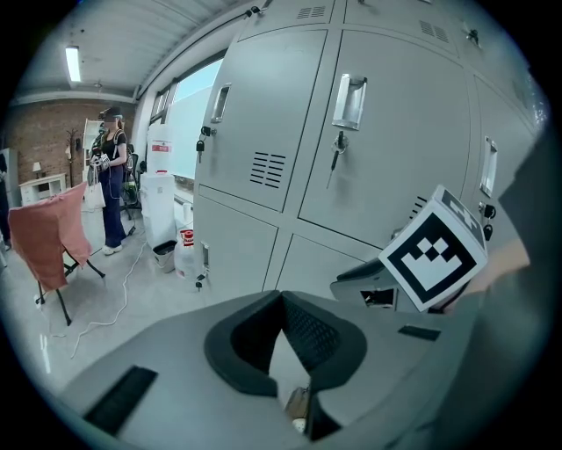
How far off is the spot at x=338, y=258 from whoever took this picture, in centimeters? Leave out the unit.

22

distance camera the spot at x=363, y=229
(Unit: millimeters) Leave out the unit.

191

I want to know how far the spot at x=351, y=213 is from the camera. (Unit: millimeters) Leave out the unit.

194

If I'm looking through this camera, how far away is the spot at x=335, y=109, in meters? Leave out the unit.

0.16

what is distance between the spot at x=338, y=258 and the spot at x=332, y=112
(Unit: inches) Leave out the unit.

10

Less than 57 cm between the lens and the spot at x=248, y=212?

yes

